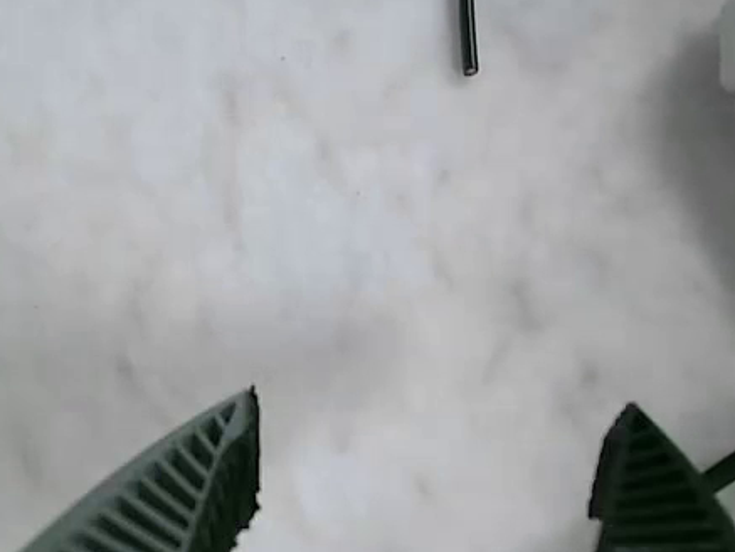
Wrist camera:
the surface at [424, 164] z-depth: 17.6 centimetres.
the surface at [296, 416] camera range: 17.0 centimetres.
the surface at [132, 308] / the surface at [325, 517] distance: 6.4 centimetres.
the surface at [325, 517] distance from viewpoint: 16.8 centimetres.
